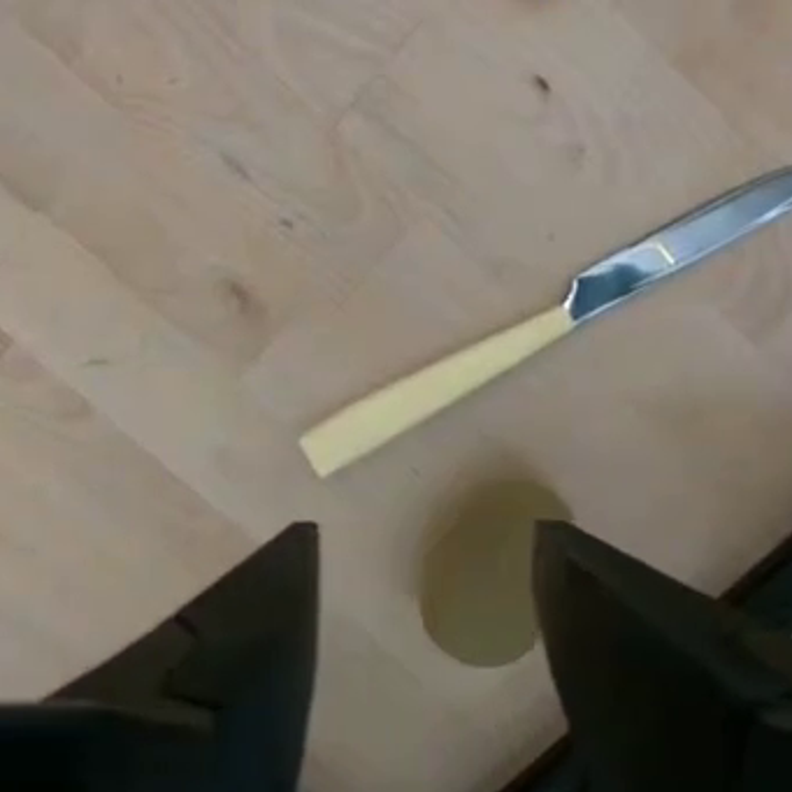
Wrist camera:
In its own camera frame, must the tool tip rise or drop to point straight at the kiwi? Needs to go down.
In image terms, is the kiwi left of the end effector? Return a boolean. false
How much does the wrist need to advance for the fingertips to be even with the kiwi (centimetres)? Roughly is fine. 13 cm in the pointing direction.
